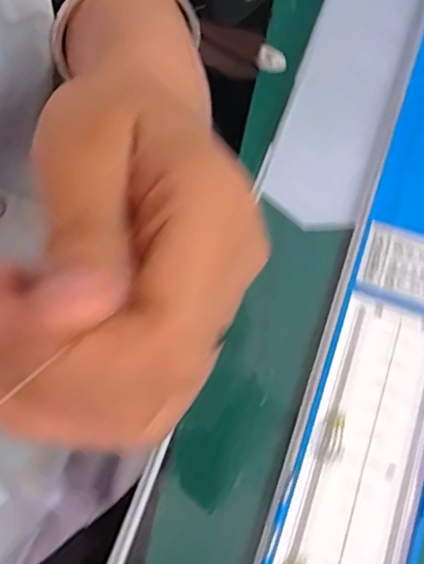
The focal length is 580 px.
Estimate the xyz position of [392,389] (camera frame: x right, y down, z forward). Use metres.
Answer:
(0.078, 0.045, 0.252)

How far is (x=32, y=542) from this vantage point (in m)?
0.340

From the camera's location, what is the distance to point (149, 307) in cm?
12.3

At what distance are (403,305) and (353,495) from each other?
8.0 centimetres

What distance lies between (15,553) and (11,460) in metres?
0.051

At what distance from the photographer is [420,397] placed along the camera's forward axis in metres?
0.253

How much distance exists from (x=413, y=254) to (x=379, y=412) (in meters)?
0.073

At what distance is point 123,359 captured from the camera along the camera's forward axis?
12.1 cm

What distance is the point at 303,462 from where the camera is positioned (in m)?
0.248

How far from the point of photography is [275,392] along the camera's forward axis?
26.2cm

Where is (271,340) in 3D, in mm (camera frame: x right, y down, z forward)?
(29, 25, 271)

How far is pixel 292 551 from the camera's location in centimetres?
24.2

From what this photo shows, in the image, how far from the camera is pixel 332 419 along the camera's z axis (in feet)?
0.829

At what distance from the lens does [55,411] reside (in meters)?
0.144

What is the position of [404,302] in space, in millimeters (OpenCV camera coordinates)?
(88, 9, 260)
